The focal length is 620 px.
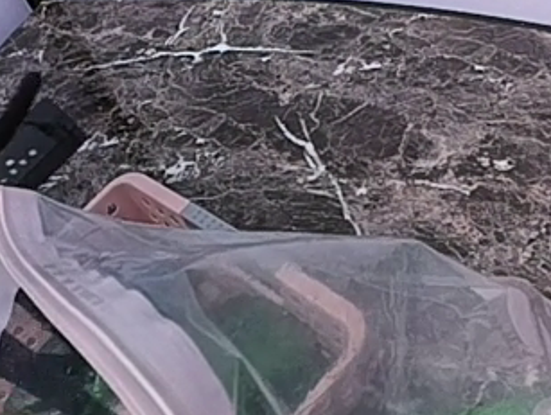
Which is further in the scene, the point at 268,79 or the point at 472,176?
the point at 268,79

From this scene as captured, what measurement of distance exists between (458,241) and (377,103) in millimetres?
152

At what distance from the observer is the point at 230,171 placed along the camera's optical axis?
1.638 feet

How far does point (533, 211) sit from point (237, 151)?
24.1 cm

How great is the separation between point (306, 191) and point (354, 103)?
0.325 feet

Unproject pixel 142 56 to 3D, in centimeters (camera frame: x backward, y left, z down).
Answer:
(-63.8, 14.0, -16.3)

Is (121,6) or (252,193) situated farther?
(121,6)

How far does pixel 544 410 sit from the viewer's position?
274mm

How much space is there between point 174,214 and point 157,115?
0.708 feet

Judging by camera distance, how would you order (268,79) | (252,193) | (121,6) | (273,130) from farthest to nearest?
(121,6) → (268,79) → (273,130) → (252,193)

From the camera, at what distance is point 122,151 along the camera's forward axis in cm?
55.2

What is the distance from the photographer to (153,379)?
95mm

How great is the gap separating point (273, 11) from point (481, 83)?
0.794 feet

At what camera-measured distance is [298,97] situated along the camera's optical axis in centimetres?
53.4

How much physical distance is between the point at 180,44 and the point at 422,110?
27.8 centimetres

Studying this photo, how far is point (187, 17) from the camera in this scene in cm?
66.4

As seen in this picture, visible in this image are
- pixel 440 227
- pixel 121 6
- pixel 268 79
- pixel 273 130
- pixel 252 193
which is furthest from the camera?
pixel 121 6

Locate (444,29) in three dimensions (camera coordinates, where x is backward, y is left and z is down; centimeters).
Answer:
(-54.5, -15.8, -16.6)

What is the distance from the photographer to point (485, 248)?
400 mm

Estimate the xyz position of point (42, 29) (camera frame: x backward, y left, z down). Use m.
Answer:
(-0.749, 0.302, -0.239)

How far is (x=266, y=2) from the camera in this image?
0.642m

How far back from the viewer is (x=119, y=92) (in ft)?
2.005

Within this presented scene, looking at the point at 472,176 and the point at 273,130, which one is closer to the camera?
the point at 472,176
